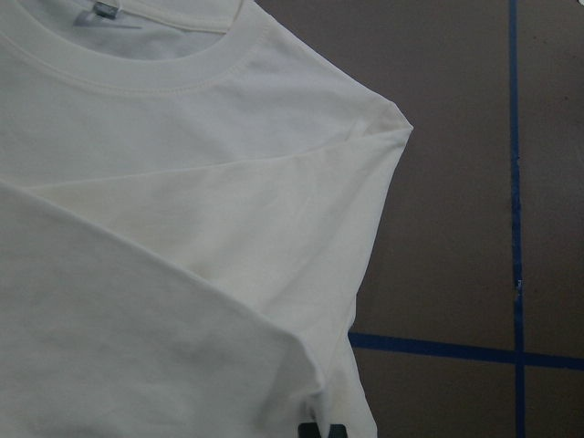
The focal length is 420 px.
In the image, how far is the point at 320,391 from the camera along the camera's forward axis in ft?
0.607

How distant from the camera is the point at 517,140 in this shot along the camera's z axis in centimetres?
39.8

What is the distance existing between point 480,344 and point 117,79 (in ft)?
1.045

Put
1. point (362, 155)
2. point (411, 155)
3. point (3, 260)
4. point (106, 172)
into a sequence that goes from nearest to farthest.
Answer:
point (3, 260)
point (106, 172)
point (362, 155)
point (411, 155)

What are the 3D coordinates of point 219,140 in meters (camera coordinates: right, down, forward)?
(-0.048, -0.053, 0.278)

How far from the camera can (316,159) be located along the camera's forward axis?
300mm

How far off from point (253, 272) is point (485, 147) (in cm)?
24.9

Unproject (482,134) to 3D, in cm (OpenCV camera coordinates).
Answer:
(17.0, -7.8, 38.1)

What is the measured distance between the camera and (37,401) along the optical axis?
7.81 inches

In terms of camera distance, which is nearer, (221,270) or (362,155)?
(221,270)

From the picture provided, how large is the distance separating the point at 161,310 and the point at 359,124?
19.9cm

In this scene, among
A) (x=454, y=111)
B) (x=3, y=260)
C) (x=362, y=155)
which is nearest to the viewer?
(x=3, y=260)

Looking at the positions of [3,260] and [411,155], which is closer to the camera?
[3,260]

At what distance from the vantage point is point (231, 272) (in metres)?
0.256

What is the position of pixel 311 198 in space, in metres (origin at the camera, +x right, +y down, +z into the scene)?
(0.013, -0.016, 0.291)

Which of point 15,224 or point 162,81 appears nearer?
point 15,224

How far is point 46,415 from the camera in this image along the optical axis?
198mm

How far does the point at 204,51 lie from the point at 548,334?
0.355m

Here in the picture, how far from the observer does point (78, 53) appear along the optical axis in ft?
0.840

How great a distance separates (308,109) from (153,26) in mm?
117

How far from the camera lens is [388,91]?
349 mm

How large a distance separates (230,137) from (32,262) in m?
0.137

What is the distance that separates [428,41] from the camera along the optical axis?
380 millimetres
